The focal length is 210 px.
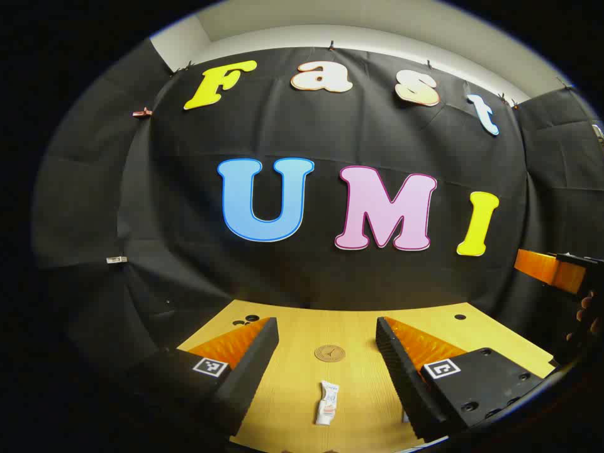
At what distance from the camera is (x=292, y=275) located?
2.306ft

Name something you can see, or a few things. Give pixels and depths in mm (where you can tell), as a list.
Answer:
- desktop (362,326): 596 mm
- toothpaste (326,402)
- coaster (330,352): 459 mm

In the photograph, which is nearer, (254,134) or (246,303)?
(254,134)

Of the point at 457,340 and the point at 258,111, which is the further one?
the point at 258,111

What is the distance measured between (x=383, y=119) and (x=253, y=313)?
0.947 m

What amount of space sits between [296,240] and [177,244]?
1.600 ft

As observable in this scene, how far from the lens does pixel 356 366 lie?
387 millimetres

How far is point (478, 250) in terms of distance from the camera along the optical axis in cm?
59.7

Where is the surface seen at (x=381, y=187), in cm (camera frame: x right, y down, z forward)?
(26.7, -15.5, 63.7)

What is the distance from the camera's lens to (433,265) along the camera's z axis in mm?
642

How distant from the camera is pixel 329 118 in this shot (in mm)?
615

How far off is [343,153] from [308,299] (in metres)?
0.605

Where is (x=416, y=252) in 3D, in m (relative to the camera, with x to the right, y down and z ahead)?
(0.417, 0.108, 0.646)

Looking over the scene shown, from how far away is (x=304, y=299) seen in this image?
0.710 m

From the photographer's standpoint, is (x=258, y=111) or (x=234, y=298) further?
(x=234, y=298)

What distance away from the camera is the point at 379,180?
63.6 cm

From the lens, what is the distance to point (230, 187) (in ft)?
2.205

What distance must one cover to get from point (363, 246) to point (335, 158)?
0.353 m
